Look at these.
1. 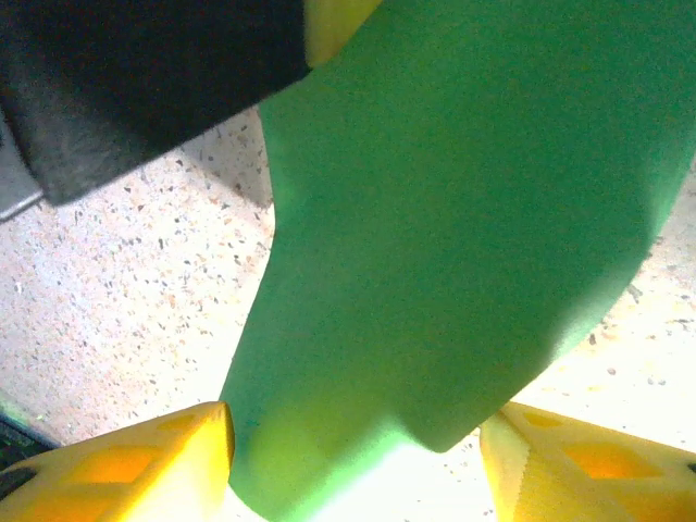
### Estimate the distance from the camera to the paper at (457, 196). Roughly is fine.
~9 cm.

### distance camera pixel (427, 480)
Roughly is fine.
~14 cm.

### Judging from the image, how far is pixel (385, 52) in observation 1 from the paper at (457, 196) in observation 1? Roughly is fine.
~3 cm.

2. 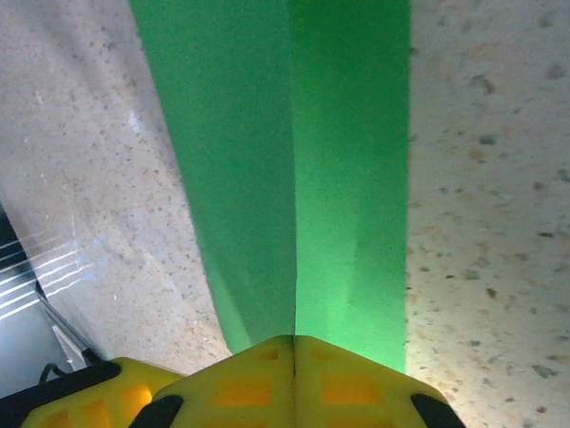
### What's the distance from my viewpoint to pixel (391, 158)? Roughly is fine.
~9 cm.

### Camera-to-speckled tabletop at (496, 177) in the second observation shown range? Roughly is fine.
~7 cm.

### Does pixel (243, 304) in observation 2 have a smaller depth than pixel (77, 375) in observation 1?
Yes.

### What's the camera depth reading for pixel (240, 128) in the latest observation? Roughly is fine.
~11 cm.

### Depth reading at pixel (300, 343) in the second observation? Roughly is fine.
~8 cm.

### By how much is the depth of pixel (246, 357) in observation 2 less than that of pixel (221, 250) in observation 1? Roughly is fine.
6 cm.

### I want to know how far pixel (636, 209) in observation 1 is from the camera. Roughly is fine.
~8 cm.

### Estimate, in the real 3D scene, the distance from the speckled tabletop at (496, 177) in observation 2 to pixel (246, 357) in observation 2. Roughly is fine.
~6 cm.

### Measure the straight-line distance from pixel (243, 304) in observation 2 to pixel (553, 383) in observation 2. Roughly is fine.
~11 cm.

